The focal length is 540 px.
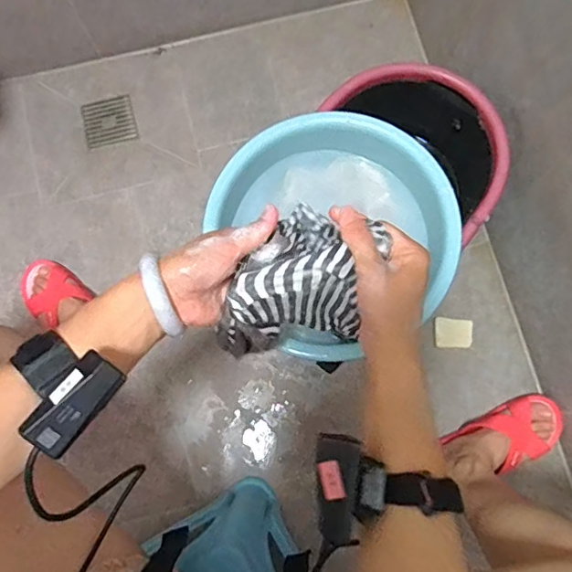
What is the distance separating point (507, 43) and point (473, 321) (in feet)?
1.421

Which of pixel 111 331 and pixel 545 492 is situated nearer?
pixel 111 331

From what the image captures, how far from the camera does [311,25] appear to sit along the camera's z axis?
103.9cm

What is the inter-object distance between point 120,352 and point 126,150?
0.687 m

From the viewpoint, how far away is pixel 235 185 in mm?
638

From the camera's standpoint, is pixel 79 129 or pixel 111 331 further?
pixel 79 129

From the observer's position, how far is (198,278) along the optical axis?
425mm

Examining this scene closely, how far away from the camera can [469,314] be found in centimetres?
92.6

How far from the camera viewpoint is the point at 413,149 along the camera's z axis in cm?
61.2

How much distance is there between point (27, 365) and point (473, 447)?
25.31 inches

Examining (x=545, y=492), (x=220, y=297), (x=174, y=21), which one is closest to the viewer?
(x=220, y=297)

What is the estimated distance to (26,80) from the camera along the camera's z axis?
40.41 inches

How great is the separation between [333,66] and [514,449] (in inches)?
29.54

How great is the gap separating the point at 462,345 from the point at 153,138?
66.7cm

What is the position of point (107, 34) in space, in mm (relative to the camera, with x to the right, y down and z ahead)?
(-327, -460, 985)

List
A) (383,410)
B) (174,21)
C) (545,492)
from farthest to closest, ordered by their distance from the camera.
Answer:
1. (174,21)
2. (545,492)
3. (383,410)

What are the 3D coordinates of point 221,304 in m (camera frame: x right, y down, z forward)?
(-0.054, 0.016, 0.455)

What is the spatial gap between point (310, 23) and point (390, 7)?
6.07 inches

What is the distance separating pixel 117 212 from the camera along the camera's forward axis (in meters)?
0.983

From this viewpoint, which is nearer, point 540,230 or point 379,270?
point 379,270

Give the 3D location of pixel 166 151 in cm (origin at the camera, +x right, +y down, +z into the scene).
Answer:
(-22.2, -25.0, 100.1)

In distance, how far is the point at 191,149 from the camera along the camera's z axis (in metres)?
1.008

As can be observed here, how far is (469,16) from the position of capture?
2.713 feet
